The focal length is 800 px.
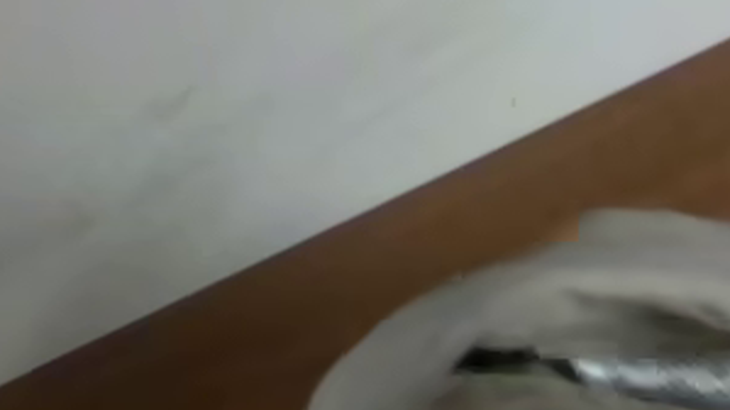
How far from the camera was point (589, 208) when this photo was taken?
0.511 metres

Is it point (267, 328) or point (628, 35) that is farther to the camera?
point (267, 328)

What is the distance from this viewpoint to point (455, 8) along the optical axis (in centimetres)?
47.9

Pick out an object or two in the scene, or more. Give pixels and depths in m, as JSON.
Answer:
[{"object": "white wall", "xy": [174, 64], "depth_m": 0.475}]

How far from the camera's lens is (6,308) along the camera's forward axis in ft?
2.031

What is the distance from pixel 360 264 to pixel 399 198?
58 millimetres

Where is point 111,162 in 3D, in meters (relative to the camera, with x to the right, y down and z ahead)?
(-0.169, -0.028, 0.523)

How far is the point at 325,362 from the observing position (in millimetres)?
544

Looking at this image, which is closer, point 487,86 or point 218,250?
point 487,86

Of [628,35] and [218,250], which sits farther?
[218,250]

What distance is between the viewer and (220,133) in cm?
52.1

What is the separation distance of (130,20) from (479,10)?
0.206 meters

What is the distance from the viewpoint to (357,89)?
0.512m

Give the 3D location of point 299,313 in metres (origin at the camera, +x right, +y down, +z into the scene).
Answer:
(-0.048, 0.079, 0.578)

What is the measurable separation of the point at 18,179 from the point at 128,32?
142mm

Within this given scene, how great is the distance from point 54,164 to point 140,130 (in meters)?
0.064

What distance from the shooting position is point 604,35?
51.3cm

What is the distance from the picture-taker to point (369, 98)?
1.709 feet
